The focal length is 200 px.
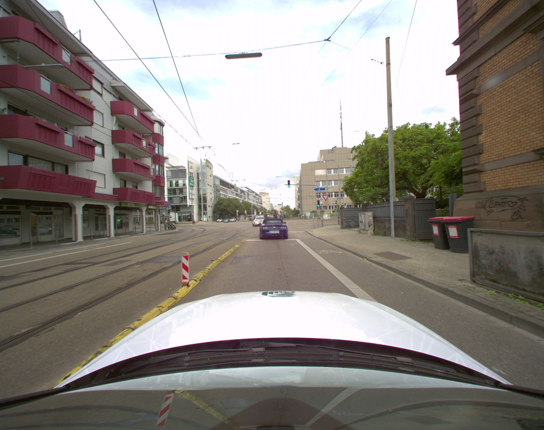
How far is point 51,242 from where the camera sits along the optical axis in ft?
54.1

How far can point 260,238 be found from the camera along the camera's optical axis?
1341 centimetres

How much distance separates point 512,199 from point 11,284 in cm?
1309

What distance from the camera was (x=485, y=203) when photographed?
5.99m

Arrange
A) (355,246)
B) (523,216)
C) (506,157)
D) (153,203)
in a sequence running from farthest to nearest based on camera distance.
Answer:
(153,203)
(355,246)
(506,157)
(523,216)

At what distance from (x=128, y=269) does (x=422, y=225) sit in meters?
11.5

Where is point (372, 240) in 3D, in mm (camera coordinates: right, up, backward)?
(4780, -1289, -10099)

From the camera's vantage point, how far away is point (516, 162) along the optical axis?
5.37 meters

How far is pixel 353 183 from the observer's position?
2026 centimetres

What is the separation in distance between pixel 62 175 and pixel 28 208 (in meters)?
6.20

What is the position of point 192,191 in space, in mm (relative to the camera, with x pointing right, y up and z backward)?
(-32223, 8473, -78462)

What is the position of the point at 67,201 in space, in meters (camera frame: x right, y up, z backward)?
(-15.45, 0.93, -15.12)

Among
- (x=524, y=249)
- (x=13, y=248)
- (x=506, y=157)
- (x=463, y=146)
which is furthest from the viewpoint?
(x=13, y=248)

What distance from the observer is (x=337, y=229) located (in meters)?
17.7

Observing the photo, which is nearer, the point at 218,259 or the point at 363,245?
the point at 218,259

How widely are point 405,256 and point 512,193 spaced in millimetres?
3022

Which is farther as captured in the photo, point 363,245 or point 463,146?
point 363,245

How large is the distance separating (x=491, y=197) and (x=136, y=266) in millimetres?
11058

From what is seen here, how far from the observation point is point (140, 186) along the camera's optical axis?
2374 cm

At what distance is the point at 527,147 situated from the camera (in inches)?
203

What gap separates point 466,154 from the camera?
666 cm

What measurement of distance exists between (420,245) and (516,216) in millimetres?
2815

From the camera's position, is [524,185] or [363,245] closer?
[524,185]
